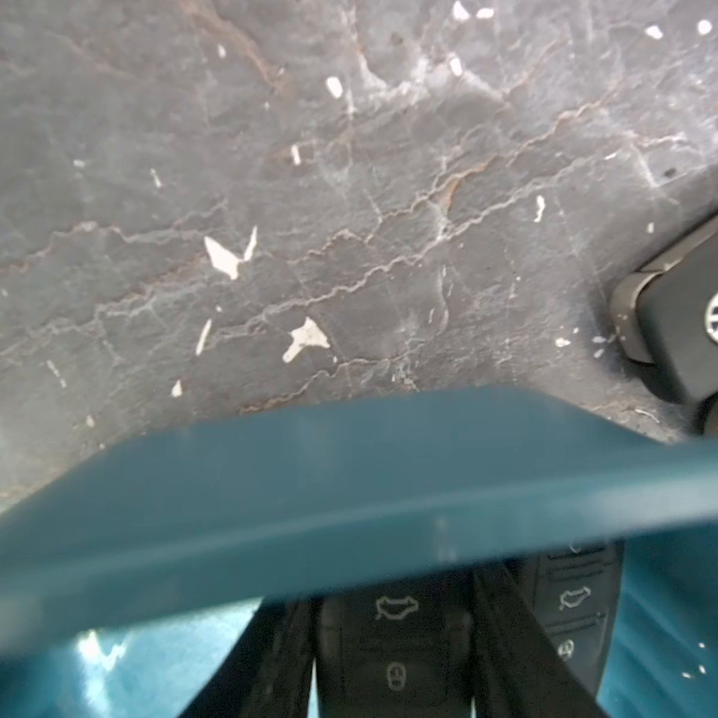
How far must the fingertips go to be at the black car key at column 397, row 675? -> Approximately 0.9 in
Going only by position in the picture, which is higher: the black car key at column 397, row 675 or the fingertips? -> The fingertips
